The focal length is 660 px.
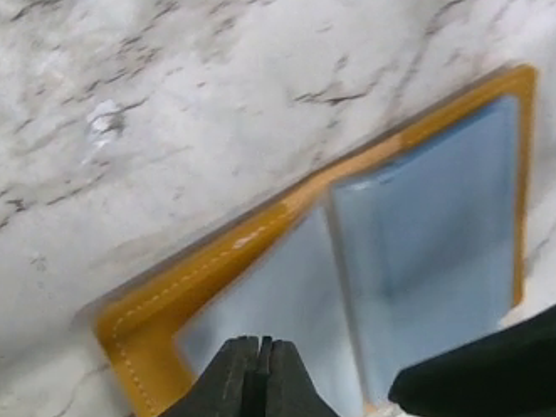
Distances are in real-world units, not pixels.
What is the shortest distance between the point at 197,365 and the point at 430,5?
11.8cm

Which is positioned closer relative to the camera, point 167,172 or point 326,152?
point 167,172

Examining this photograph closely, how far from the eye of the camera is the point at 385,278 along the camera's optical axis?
0.690 ft

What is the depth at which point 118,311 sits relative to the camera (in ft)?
0.521

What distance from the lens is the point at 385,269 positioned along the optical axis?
20.8 centimetres

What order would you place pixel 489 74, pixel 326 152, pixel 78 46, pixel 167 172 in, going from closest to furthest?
pixel 78 46
pixel 167 172
pixel 326 152
pixel 489 74

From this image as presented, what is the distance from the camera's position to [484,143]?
0.210m

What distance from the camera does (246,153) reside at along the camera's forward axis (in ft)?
0.550

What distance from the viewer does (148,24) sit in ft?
0.465

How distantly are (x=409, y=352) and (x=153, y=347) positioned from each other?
106 millimetres

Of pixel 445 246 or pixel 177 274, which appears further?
pixel 445 246

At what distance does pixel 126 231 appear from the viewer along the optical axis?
0.155m

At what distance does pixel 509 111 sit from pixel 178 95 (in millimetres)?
115

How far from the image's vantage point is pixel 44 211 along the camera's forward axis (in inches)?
5.56

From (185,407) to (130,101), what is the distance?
0.072m

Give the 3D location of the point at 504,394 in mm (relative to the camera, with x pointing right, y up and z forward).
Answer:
(57, -47, 161)

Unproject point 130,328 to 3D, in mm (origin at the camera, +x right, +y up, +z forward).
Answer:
(-36, -30, 161)

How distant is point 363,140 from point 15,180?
96 millimetres

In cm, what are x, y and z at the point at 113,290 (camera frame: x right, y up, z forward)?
(-4.0, -2.0, 15.8)

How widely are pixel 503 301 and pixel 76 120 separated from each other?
0.189m

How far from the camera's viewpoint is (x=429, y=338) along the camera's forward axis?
0.786 feet

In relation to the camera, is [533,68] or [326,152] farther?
[533,68]

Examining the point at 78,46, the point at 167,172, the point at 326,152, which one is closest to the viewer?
the point at 78,46
